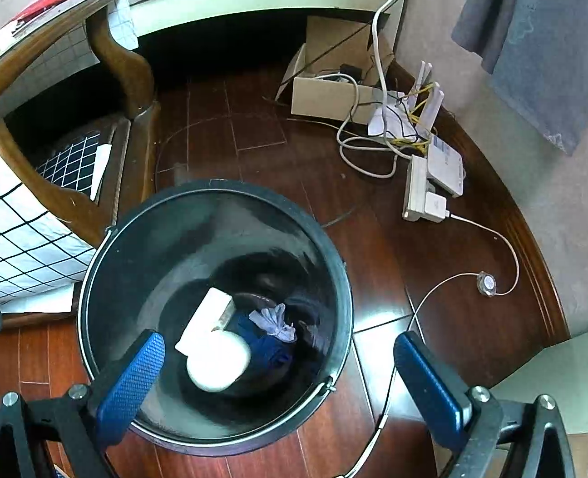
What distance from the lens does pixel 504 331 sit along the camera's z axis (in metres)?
0.419

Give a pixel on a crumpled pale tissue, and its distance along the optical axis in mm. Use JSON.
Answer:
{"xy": [275, 321], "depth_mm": 403}

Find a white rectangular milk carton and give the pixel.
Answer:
[207, 316]

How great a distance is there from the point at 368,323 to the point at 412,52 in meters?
0.783

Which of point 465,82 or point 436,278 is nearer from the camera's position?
point 436,278

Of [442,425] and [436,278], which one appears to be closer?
[442,425]

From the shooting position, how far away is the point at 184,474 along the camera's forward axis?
29.9cm

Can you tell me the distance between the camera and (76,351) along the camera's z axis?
380mm

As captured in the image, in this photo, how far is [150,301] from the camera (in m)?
0.308

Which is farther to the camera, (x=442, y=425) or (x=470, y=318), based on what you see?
(x=470, y=318)

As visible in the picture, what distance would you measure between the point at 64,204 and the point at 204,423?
251mm

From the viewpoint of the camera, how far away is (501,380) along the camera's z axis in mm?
374

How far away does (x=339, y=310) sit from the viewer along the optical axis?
20.6 centimetres

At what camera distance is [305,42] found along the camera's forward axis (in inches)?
27.33

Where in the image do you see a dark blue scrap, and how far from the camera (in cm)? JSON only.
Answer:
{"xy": [270, 353], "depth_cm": 39.0}

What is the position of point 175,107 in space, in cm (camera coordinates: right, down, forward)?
(-34.2, -39.5, 71.0)

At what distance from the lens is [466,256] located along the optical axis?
1.624 ft

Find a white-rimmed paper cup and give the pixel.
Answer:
(220, 360)

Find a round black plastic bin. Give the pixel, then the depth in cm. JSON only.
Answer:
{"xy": [334, 275], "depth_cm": 21.8}

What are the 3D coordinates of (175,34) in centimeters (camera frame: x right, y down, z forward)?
(-33.7, -61.9, 61.2)

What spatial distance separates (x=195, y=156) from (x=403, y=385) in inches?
25.03

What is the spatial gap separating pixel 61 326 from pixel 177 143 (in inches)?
19.91
